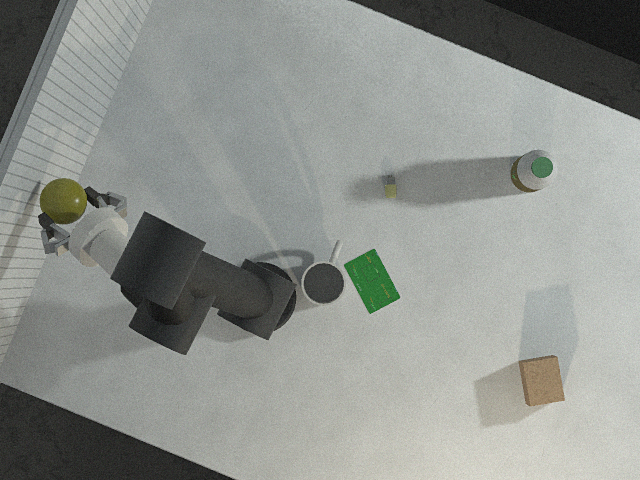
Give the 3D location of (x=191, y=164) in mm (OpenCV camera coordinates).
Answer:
(-196, -115, 2830)

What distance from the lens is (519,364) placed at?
2815mm

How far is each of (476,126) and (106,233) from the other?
0.682m

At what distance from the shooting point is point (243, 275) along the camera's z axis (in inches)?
97.08

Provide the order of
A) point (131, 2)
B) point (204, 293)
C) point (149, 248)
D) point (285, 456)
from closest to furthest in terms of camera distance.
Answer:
point (149, 248)
point (204, 293)
point (131, 2)
point (285, 456)

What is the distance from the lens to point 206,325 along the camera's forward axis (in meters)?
2.826

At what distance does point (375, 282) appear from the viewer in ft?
9.272

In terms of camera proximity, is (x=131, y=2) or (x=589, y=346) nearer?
(x=131, y=2)

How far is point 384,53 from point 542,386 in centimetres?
55.9

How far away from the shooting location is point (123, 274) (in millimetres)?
2168

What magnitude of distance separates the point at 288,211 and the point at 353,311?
7.15 inches

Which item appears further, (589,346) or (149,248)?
(589,346)

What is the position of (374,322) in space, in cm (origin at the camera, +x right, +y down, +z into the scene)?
(8.3, 12.6, 282.6)

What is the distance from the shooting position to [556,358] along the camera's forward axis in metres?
2.766

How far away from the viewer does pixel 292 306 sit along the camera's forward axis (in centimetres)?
279.1

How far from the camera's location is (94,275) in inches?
111.29

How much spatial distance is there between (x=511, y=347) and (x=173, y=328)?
2.259ft

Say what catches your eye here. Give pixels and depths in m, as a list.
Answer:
- bottle (533, 171): 2.648 m
- card (372, 281): 2.826 m
